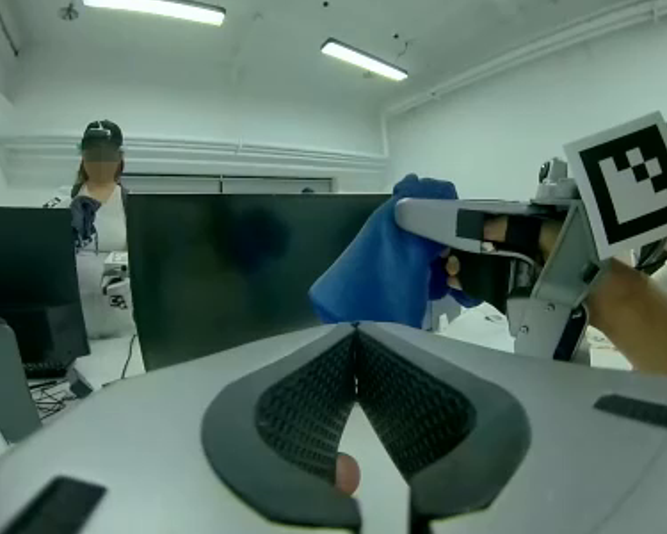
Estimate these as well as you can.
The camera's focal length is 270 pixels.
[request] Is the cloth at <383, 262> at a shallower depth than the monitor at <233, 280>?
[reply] yes
